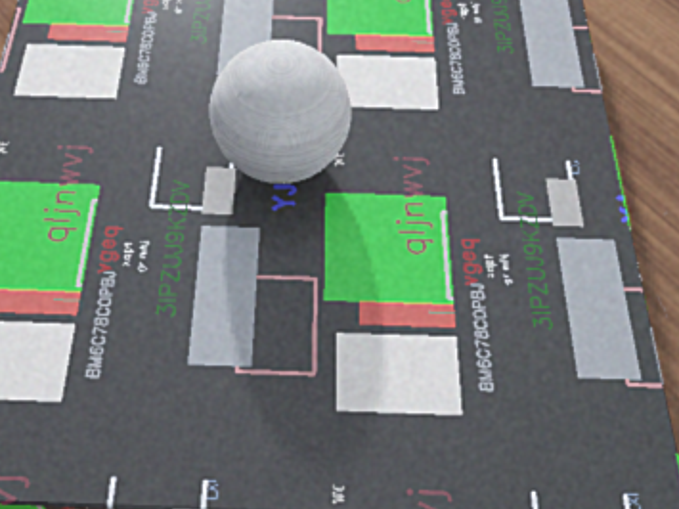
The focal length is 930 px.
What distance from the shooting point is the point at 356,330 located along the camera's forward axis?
0.811 feet

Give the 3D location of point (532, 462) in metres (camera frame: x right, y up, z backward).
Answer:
(0.047, -0.051, -0.231)

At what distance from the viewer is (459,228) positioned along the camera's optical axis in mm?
266

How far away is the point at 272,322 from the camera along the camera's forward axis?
0.247m

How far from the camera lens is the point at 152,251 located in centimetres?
25.6

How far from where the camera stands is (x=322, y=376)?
0.240 metres

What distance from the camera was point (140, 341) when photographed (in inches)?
9.51

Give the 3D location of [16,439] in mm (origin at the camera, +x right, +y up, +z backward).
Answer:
(-79, -45, -226)

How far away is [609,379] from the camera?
244 mm

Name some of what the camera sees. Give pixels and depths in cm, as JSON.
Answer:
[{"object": "box", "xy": [320, 305], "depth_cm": 25.1}, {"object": "ball", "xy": [280, 111], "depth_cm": 24.0}]

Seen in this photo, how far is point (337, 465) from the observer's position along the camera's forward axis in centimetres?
22.7

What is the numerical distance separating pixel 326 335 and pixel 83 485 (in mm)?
71
